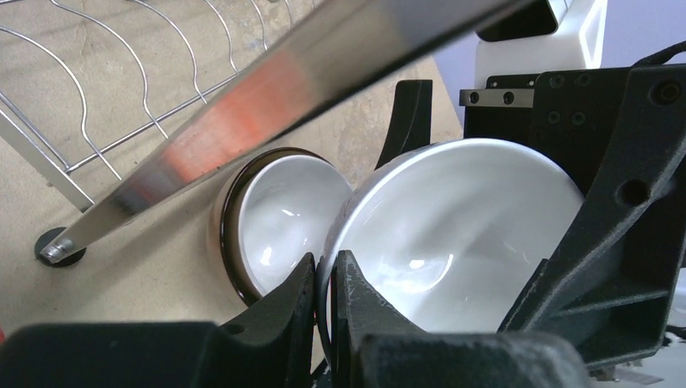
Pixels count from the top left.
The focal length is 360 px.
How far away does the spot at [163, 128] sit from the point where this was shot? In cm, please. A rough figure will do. about 27 cm
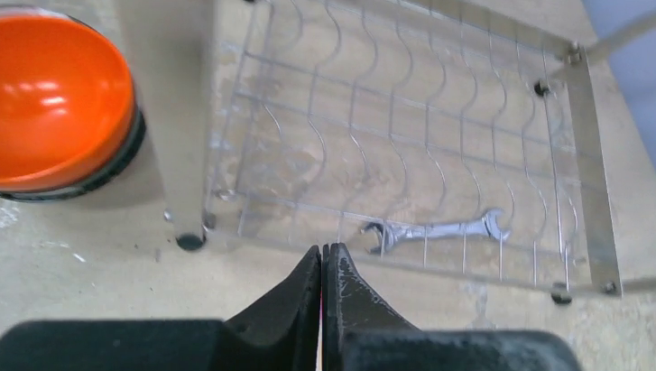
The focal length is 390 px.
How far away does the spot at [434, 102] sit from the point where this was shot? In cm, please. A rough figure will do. about 43 cm
